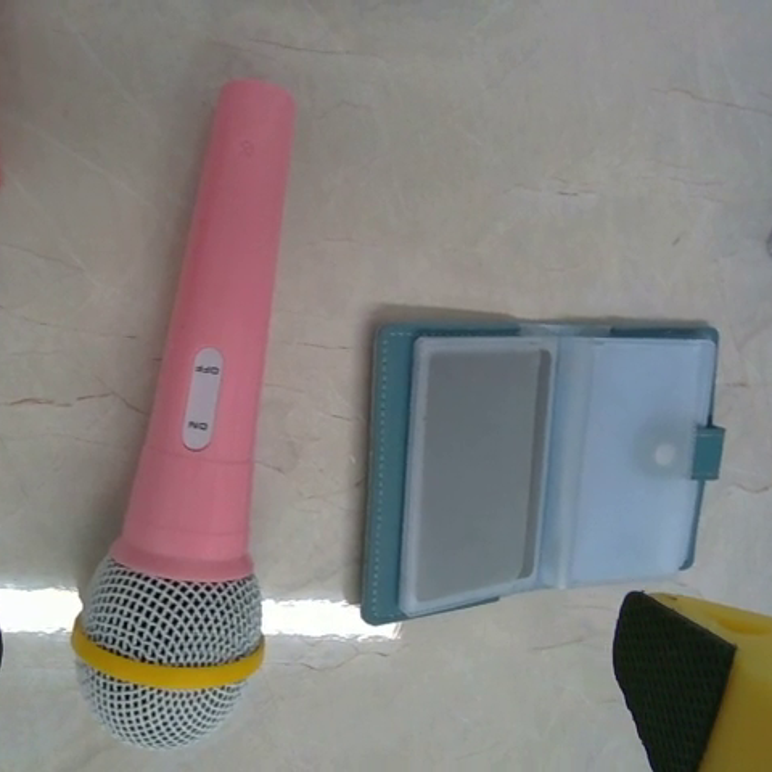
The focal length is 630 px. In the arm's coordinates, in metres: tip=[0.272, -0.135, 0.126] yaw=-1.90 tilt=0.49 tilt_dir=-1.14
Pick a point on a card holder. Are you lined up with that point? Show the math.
Card holder: at (624, 459)
Where the gripper would land: (200, 494)
Error right in the image ~ 0.166 m
Error up in the image ~ -0.012 m (as if seen from straight overhead; perspective puts the point's pixel above the landing spot)
Image right, in the arm's axes = (cos(yaw), sin(yaw)) = (cos(-1.90), sin(-1.90)) = (-0.323, -0.946)
Image up, in the arm's axes = (-sin(yaw), cos(yaw)) = (0.946, -0.323)
Move = error right * image right + error up * image up = 0.166 * (-0.323, -0.946) + (-0.012) * (0.946, -0.323) = (-0.065, -0.153) m
New position = tip + move = (0.272, -0.135) + (-0.065, -0.153) = (0.207, -0.288) m
Length of the move = sqrt((-0.065)**2 + (-0.153)**2) = 0.166 m
Lined up (within 0.02 m)? 0.166 >= 0.02, so no
